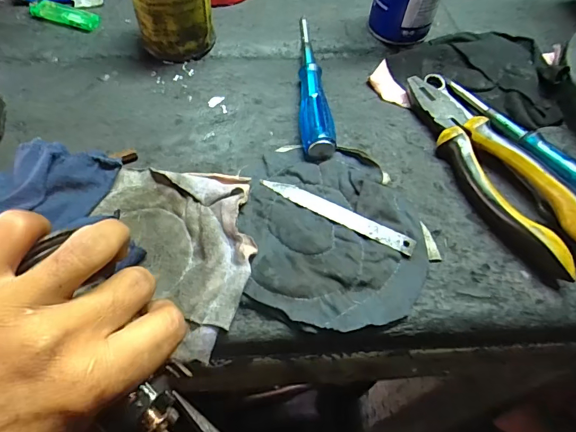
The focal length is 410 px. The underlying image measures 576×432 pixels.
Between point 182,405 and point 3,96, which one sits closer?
point 182,405

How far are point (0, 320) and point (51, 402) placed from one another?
0.037m

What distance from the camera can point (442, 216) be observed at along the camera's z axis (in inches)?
12.58

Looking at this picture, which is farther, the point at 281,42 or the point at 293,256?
the point at 281,42

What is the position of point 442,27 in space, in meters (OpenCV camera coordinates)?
(0.168, -0.207, 0.450)

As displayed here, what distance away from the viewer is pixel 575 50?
0.392m

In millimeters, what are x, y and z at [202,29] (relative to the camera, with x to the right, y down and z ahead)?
(-84, -183, 389)

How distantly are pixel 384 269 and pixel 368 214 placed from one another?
0.144 ft

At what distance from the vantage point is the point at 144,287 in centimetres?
20.1

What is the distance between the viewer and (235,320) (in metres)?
0.270

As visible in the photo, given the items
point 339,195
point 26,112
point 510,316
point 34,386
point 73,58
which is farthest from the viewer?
point 73,58

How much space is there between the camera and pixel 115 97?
371 mm

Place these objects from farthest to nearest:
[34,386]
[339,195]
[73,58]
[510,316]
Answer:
[73,58] > [339,195] > [510,316] > [34,386]

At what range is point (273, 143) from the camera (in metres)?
0.354

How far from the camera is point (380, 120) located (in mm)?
371

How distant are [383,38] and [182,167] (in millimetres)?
257

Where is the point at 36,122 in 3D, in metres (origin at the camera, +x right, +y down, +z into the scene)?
(-0.230, -0.085, 0.356)

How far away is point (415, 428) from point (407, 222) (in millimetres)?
425

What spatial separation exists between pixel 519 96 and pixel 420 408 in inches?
13.48

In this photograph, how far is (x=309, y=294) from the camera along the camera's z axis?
0.270 metres

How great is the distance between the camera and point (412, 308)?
27.9 cm

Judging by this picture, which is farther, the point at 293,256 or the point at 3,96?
the point at 3,96
